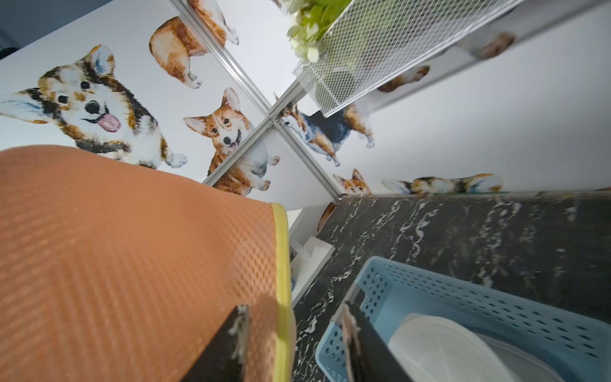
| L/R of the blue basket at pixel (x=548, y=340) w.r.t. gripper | right |
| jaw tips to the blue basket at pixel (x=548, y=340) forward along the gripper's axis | 10 cm |
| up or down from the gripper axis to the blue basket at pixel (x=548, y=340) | down |
